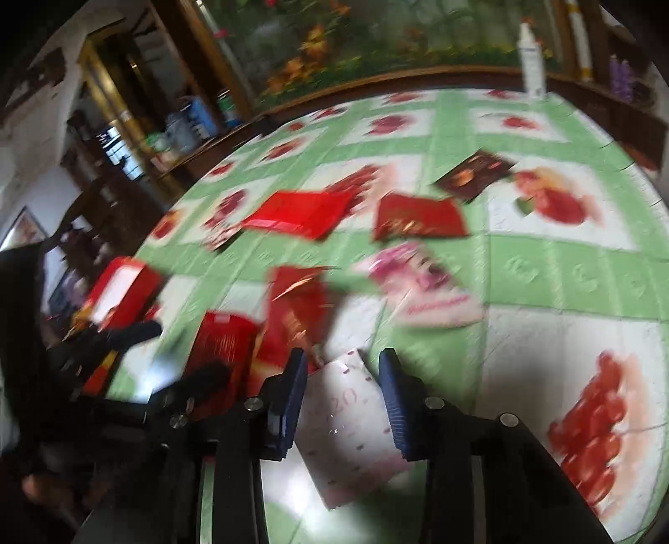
From the camera's viewpoint, the closer of the spot at pixel (286, 227) and the spot at pixel (358, 93) is the spot at pixel (286, 227).
From the camera's viewpoint, the closer of the spot at pixel (164, 408) and the spot at pixel (248, 328) is the spot at pixel (164, 408).
From the camera's viewpoint, the closer of the spot at pixel (244, 382) and the spot at pixel (322, 212) is the spot at pixel (244, 382).
The distance between the lens and the spot at pixel (165, 346) is 8 inches.
A string stretched from the spot at pixel (358, 93) to the spot at pixel (165, 346) would measure 51 inches.
The estimated distance from the spot at pixel (164, 408) to the spot at pixel (322, 212) is 7 inches.
